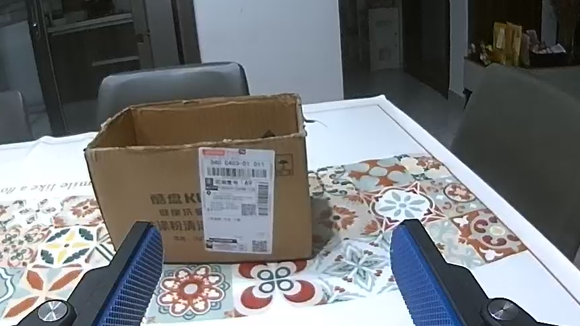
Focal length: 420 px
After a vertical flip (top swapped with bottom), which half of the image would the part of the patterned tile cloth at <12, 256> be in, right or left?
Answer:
left
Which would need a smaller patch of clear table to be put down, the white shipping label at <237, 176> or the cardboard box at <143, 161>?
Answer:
the white shipping label
